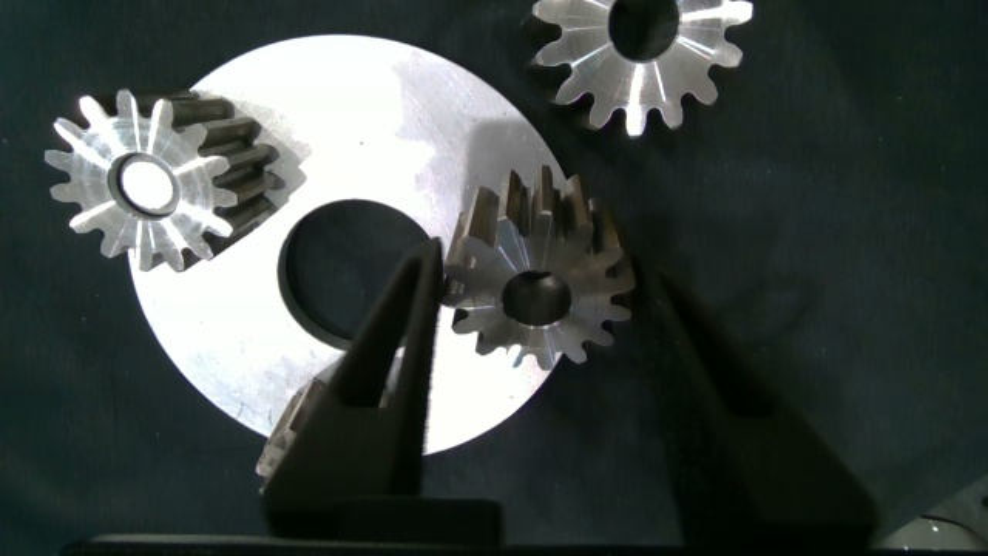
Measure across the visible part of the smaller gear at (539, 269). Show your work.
True size ≈ 3.9 cm
Endpoints: (451, 307), (616, 238)
Size in pixels = √((616 - 451)² + (307 - 238)²) = 179 px
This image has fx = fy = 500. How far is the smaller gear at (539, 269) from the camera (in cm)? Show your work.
Distance from the camera = focal length · true size / size in pixels = 500 · 3.9 / 179 = 10.9 cm
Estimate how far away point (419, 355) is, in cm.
8.7
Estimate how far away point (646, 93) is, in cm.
11.6
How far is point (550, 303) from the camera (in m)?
0.11
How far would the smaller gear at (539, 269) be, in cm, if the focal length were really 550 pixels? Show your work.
Distance from the camera = focal length · true size / size in pixels = 550 · 3.9 / 179 = 12.0 cm
